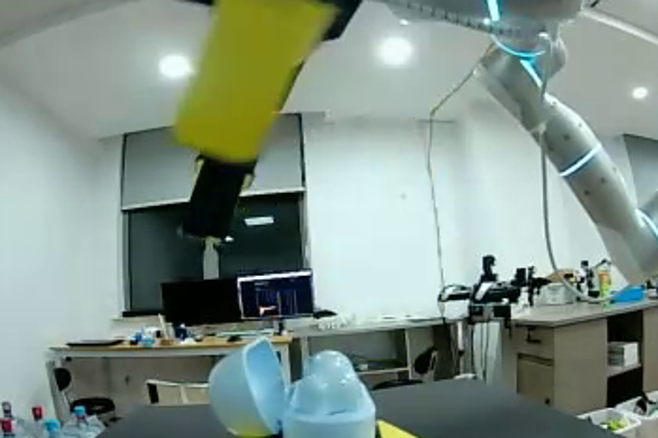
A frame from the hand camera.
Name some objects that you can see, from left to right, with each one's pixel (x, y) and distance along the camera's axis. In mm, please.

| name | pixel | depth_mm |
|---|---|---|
| computer monitor | [197, 301] | 2870 |
| computer monitor | [287, 293] | 2863 |

